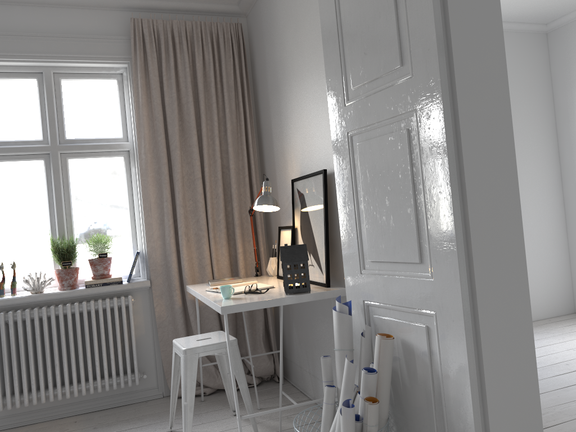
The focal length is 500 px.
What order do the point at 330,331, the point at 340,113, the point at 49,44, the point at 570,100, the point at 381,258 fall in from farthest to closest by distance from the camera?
the point at 570,100 > the point at 49,44 > the point at 330,331 > the point at 340,113 > the point at 381,258

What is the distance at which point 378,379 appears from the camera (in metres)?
1.89

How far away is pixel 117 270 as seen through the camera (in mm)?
3547

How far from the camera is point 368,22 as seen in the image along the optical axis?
1.95 metres

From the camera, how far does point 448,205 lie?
167cm

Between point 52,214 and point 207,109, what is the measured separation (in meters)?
1.29

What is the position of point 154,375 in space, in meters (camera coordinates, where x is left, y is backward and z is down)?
(0.93, -3.49, 1.13)

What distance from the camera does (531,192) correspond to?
471cm

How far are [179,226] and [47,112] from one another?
1182 millimetres

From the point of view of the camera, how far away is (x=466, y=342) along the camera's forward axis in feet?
5.39

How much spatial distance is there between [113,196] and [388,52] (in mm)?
2396

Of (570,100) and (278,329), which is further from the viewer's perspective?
(570,100)

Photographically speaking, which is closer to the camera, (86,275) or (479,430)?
(479,430)

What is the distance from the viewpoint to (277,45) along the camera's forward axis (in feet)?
10.6

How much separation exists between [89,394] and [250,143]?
204 cm

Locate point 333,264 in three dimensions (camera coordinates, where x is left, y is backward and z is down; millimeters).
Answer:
(-246, -2711, 274)

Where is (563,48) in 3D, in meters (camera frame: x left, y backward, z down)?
(-2.60, -4.71, -1.57)

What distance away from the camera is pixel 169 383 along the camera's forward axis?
343 cm

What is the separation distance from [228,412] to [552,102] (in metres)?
4.14

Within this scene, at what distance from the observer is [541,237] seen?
4.73 meters

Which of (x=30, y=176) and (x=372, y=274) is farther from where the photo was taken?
(x=30, y=176)

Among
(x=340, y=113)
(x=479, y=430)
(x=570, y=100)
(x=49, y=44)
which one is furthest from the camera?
(x=570, y=100)

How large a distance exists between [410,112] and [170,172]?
2.16 m
